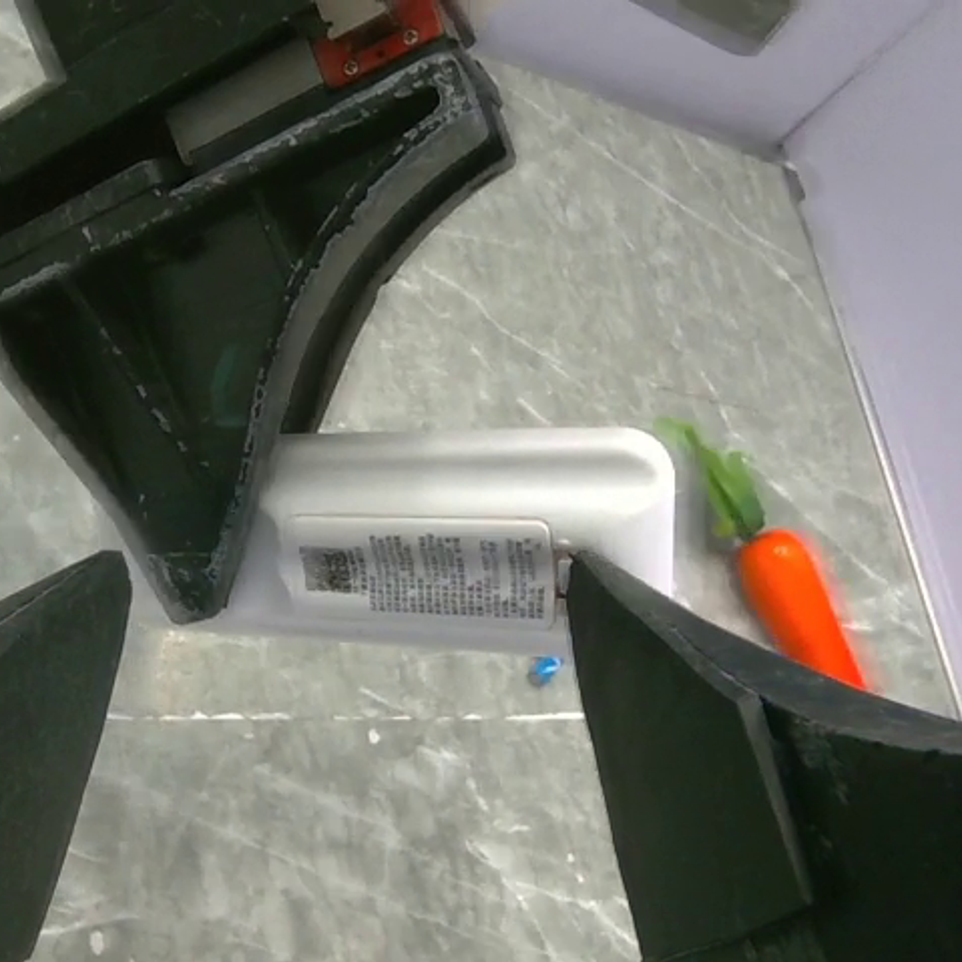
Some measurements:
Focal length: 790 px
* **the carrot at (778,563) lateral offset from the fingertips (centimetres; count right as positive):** 25.7
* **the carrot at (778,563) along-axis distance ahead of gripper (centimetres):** 19.3
